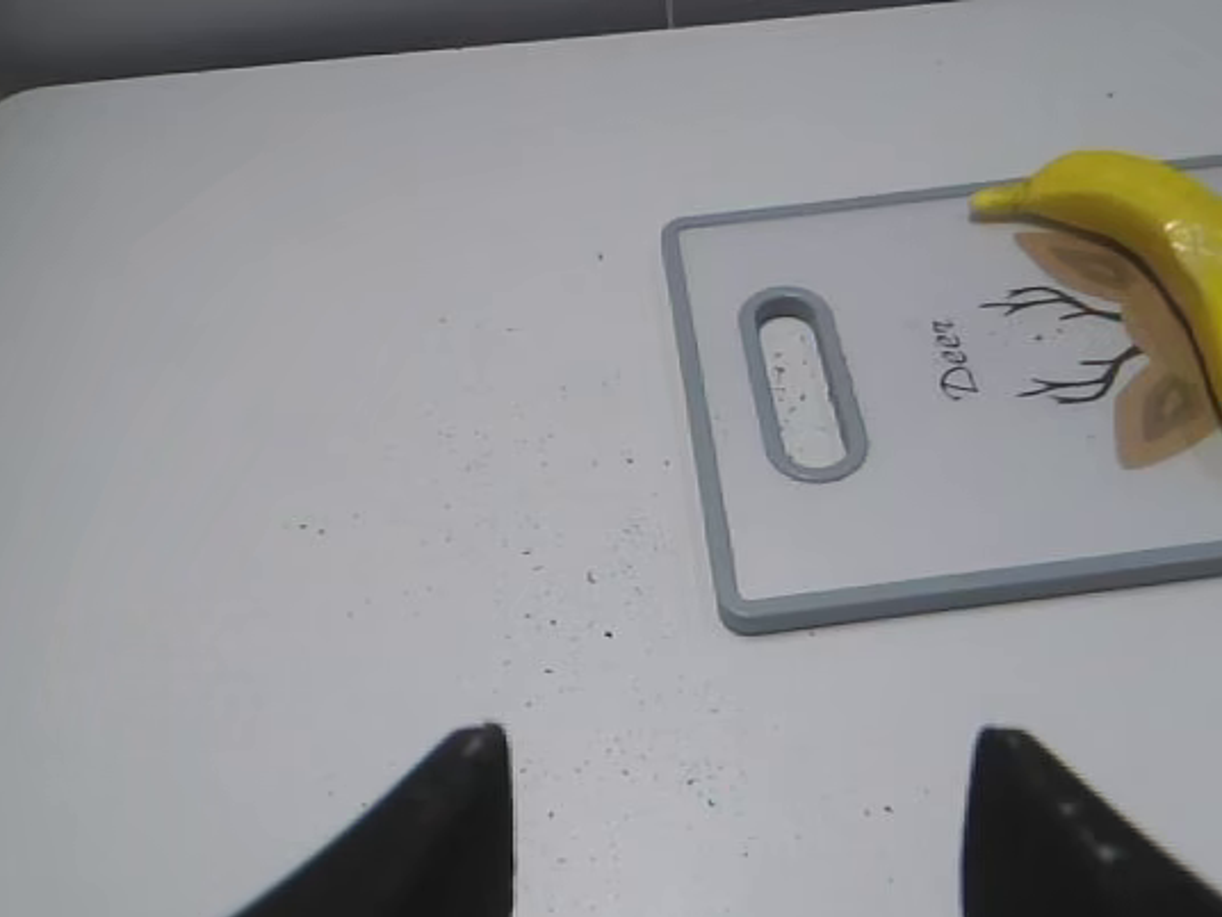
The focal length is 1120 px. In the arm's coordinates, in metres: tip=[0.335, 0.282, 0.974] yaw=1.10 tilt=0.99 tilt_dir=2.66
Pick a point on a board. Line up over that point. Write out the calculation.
Board: at (1033, 445)
Spot straight below the gripper: below the image
Gap right in the image ≈ 0.121 m
Gap up in the image ≈ 0.234 m
Image right, in the arm's axes = (cos(yaw), sin(yaw)) = (cos(1.10), sin(1.10)) = (0.454, 0.891)
Image up, in the arm's axes = (-sin(yaw), cos(yaw)) = (-0.891, 0.454)
Move = gap right * image right + gap up * image up = 0.121 * (0.454, 0.891) + 0.234 * (-0.891, 0.454) = (-0.154, 0.214) m
Target = tip + move = (0.335, 0.282) + (-0.154, 0.214) = (0.181, 0.496) m
Distance to move = sqrt((-0.154)^2 + 0.214^2) = 0.264 m
Lined up to begin with (within 0.02 m)? 0.264 >= 0.02, so no
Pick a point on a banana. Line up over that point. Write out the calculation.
Banana: at (1220, 274)
Spot straight below the gripper: below the image
Gap right in the image ≈ 0.192 m
Gap up in the image ≈ 0.292 m
Image right, in the arm's axes = (cos(yaw), sin(yaw)) = (cos(1.10), sin(1.10)) = (0.454, 0.891)
Image up, in the arm's axes = (-sin(yaw), cos(yaw)) = (-0.891, 0.454)
Move = gap right * image right + gap up * image up = 0.192 * (0.454, 0.891) + 0.292 * (-0.891, 0.454) = (-0.173, 0.304) m
Target = tip + move = (0.335, 0.282) + (-0.173, 0.304) = (0.162, 0.586) m
Distance to move = sqrt((-0.173)^2 + 0.304^2) = 0.350 m
Lined up to begin with (within 0.02 m)? 0.350 >= 0.02, so no
